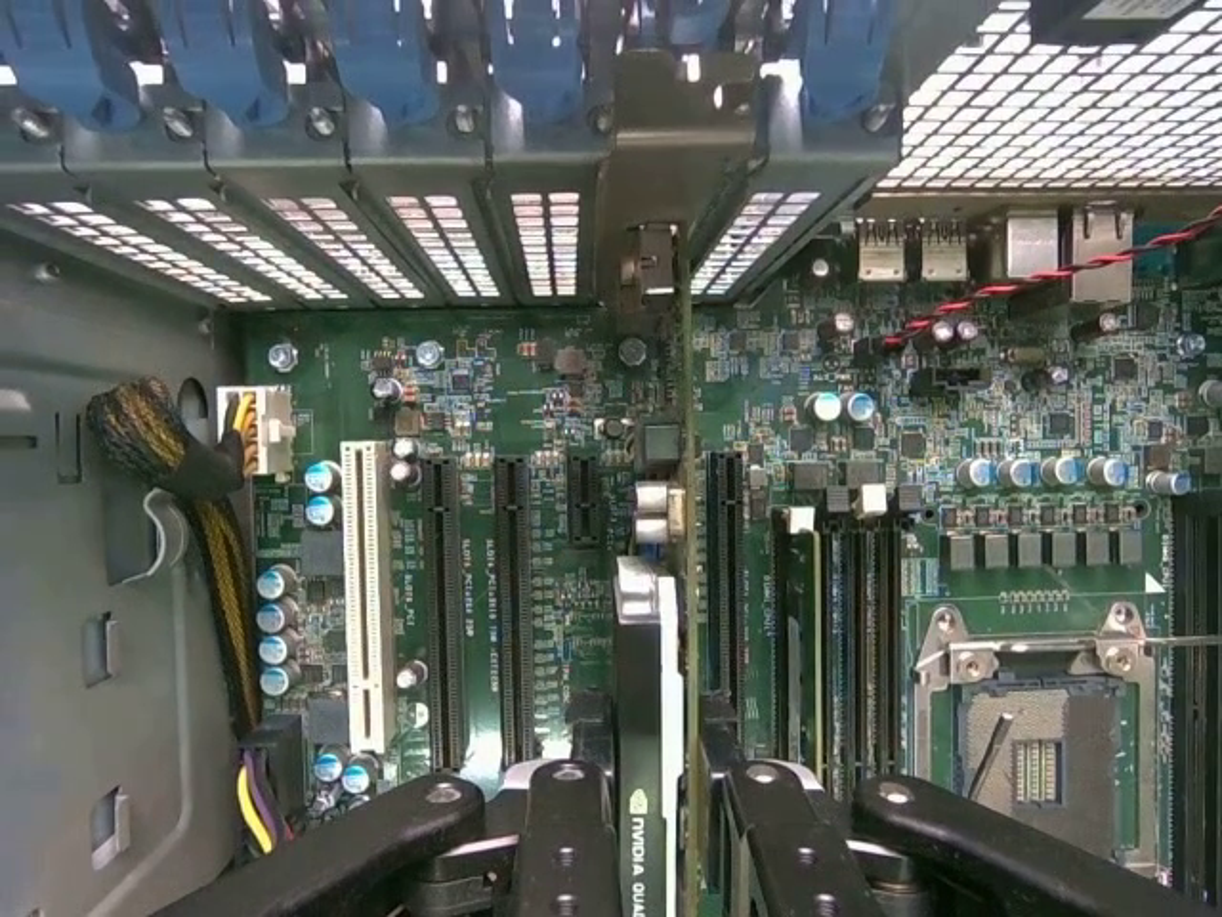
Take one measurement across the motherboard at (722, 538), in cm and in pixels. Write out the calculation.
Physical size ≈ 27.9 cm
Edges: (253, 503), (1174, 572)
Size in pixels = sqrt((1174 - 253)^2 + (572 - 503)^2) = 924 px
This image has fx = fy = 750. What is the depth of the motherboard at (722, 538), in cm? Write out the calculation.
Depth = focal length * physical size / size in pixels = 750 * 27.9 / 924 = 22.6 cm
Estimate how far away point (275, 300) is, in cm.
20.4
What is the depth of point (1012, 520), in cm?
22.6
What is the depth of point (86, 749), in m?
0.153
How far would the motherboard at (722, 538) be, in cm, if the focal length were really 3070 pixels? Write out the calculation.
Depth = focal length * physical size / size in pixels = 3070 * 27.9 / 924 = 92.7 cm
